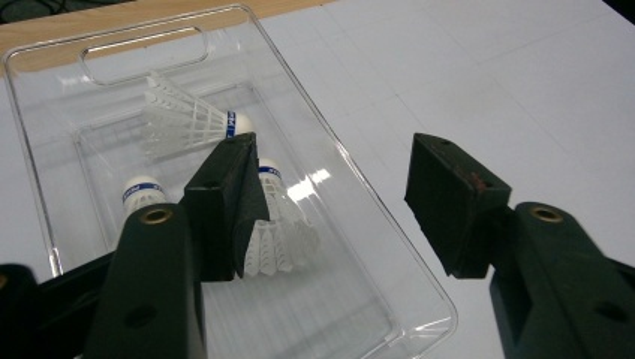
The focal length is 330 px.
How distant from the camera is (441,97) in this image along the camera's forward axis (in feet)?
1.097

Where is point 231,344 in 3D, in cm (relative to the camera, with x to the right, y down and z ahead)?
(-5.5, 10.4, 20.3)

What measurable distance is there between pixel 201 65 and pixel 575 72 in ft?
1.404

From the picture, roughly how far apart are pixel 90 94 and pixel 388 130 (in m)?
0.264

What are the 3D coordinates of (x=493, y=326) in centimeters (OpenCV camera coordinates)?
(12.6, 10.5, 23.1)

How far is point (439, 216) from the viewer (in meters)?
0.094

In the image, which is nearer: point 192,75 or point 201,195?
point 201,195

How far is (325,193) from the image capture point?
0.264 m

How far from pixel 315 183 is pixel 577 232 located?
0.677 ft

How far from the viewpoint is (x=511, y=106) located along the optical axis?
34.3 cm

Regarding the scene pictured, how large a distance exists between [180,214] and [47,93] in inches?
11.35

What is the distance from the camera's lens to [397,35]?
14.67 inches

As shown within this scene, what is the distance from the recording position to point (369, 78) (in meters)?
0.333

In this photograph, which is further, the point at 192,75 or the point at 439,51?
the point at 439,51

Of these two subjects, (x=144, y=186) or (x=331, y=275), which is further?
(x=331, y=275)

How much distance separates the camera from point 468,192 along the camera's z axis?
0.081 meters

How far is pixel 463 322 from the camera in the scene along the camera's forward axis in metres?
0.230

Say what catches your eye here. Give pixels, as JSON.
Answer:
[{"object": "clear tray", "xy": [360, 225]}]
